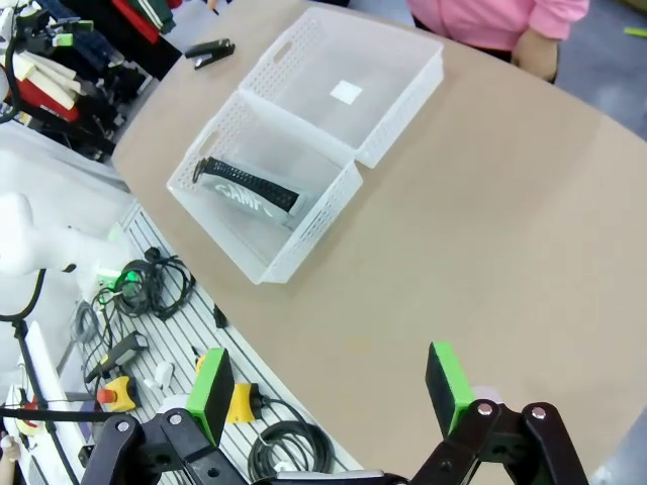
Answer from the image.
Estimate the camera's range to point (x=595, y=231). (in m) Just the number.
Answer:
0.37
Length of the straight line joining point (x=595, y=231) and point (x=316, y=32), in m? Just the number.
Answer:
0.58
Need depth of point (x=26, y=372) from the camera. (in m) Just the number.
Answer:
0.89
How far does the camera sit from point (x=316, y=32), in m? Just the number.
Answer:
0.62
